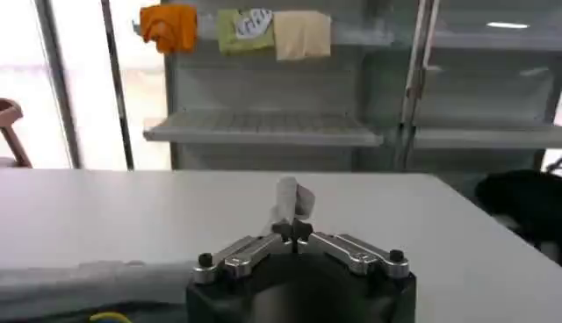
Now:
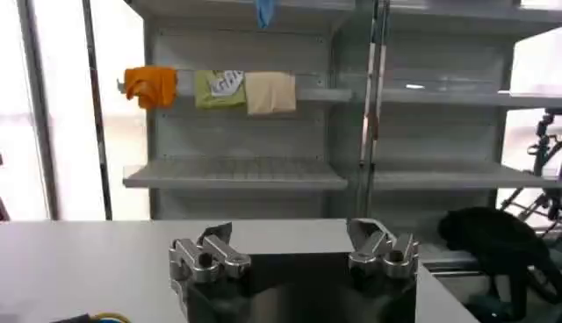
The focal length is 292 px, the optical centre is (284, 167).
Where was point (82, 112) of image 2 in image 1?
[98, 61]
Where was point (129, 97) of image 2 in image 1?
[146, 40]
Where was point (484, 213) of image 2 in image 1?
[529, 177]
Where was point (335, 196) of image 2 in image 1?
[366, 154]
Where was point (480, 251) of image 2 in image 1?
[524, 217]
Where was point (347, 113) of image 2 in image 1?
[386, 62]
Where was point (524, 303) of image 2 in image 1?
out of view
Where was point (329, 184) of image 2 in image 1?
[363, 141]
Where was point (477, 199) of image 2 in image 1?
[522, 161]
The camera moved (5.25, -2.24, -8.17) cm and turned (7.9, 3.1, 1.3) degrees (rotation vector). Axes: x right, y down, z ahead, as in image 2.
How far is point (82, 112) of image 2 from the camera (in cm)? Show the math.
Same point in image 1: (98, 61)
Lens distortion: small
With the camera's turn undone = (98, 61) rotated by (-7.9, -3.1, -1.3) degrees = (81, 106)
Shift in y = 106 - 112 = -6 px, too small to triangulate
Depth ≈ 165.5 cm
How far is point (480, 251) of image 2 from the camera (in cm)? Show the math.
Same point in image 1: (524, 217)
Lens distortion: small
With the camera's turn undone = (524, 217) rotated by (-7.9, -3.1, -1.3) degrees = (507, 251)
Shift in x = 507 - 480 = 27 px
Pixels from centre = 507 - 284 = 223 px
Depth = (focal length * move right - pixels from centre * move ahead) / shift = (292 * 5.25 - 223 * (-8.17)) / 27 = (1533 - (-1821.91)) / 27 = 3354.91 / 27 = 124.3 cm
